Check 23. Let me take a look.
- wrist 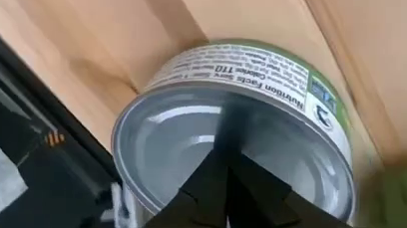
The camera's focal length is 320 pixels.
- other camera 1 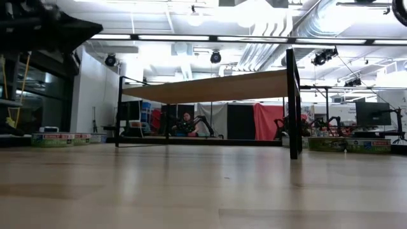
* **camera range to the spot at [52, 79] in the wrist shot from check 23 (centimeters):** 14.8
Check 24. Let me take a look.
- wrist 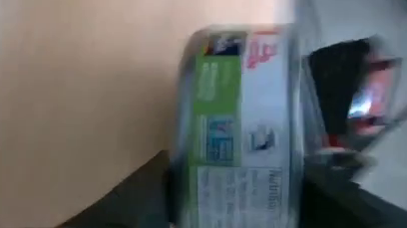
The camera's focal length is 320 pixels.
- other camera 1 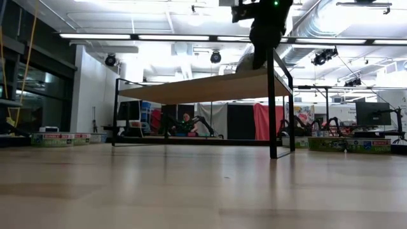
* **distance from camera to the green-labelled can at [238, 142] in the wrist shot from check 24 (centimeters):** 8.2
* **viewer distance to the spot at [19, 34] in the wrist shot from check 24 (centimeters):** 11.2
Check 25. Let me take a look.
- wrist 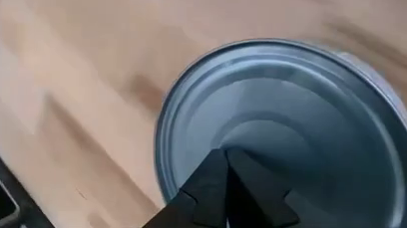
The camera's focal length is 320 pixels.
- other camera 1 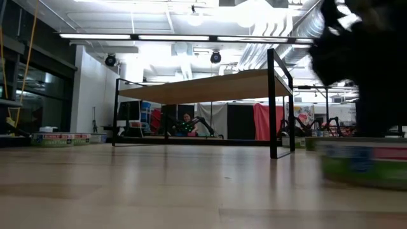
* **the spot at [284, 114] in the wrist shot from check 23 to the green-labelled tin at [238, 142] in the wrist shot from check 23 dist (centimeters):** 1.9
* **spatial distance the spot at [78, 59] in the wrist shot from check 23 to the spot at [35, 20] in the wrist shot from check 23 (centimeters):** 2.2
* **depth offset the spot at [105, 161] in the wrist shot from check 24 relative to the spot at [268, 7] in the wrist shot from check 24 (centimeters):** -5.7
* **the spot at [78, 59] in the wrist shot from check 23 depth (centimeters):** 13.6
